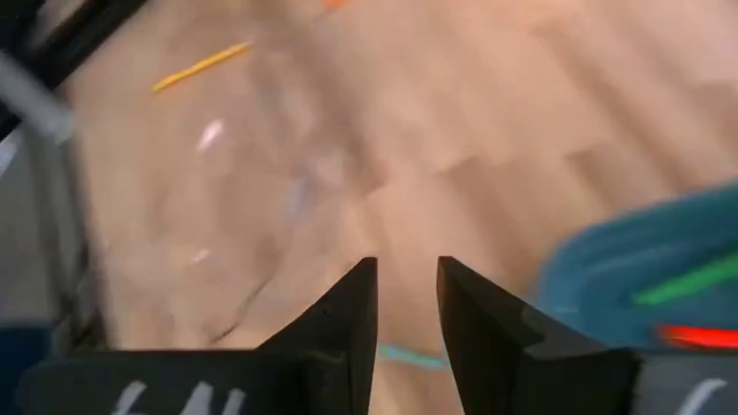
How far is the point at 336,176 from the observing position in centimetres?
37.6

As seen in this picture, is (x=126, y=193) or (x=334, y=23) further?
(x=126, y=193)

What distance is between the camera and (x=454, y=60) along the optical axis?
1.144ft

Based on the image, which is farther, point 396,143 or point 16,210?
point 16,210

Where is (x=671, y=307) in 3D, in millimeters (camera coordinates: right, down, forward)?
(205, 68, 257)

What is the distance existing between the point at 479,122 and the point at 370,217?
130mm

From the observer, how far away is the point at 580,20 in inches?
12.28

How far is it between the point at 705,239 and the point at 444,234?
180mm

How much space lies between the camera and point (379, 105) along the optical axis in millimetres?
371

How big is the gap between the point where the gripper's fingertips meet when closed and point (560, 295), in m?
0.220

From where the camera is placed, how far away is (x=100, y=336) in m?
0.465

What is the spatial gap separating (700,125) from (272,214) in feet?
1.228

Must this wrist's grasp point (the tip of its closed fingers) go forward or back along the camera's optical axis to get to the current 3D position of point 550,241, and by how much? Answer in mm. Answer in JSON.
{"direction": "forward", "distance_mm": 185}

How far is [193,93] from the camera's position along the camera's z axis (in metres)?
0.476

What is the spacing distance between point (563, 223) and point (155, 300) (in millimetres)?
448

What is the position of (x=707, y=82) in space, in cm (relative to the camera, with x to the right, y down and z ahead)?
(24.2, -9.3, 27.1)

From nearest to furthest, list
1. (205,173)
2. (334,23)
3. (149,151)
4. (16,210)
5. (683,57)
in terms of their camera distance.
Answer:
(683,57) < (334,23) < (205,173) < (149,151) < (16,210)

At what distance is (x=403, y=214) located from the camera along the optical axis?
0.344m

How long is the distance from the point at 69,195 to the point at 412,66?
52.8 centimetres

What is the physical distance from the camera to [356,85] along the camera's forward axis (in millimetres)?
385

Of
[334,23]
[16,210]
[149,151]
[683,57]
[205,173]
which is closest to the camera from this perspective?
[683,57]

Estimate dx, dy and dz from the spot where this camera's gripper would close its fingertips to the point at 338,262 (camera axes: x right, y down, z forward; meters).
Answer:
(-0.047, 0.033, 0.251)

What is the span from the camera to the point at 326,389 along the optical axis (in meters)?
0.044

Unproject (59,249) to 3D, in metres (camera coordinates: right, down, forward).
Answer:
(-0.451, 0.058, 0.527)

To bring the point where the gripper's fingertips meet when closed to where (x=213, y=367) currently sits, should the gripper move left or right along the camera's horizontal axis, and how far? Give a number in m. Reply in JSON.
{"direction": "left", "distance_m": 0.026}

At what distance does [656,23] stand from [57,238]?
2.447 feet

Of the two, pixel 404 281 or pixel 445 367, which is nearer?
pixel 445 367
